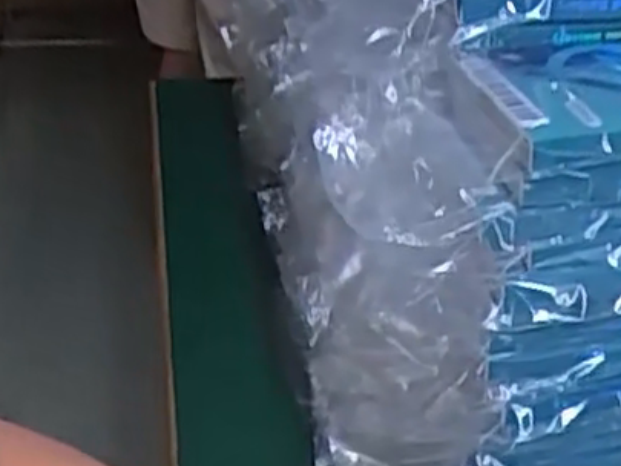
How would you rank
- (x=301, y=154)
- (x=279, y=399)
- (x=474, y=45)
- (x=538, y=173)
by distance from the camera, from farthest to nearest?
(x=279, y=399), (x=301, y=154), (x=474, y=45), (x=538, y=173)

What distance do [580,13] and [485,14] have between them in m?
0.04

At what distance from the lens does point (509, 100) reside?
0.35 meters

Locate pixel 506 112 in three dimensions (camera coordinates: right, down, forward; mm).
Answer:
(68, -42, 351)

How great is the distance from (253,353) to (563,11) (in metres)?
0.74

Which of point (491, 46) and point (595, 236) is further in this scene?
point (491, 46)

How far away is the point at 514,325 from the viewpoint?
36.2 centimetres

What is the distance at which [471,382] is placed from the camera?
38.5 cm

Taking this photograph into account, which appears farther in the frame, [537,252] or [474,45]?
[474,45]

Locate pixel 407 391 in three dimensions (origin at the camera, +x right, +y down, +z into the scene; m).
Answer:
(0.038, 0.062, 0.397)

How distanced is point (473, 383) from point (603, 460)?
90mm

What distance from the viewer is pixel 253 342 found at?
107.5cm

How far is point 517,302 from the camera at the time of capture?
0.35 meters

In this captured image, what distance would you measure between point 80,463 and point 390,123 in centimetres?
16.4

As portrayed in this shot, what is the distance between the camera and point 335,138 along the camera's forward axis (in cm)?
38.8

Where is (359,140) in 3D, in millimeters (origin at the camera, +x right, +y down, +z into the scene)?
(19, -36, 395)

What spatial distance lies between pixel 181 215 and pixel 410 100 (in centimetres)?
65.9

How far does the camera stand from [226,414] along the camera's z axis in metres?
1.12

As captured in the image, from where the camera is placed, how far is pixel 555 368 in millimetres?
383

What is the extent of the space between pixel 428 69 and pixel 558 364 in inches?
4.83

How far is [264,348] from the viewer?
1080mm

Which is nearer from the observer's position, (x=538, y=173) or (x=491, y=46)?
(x=538, y=173)

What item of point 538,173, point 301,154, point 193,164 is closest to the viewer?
point 538,173
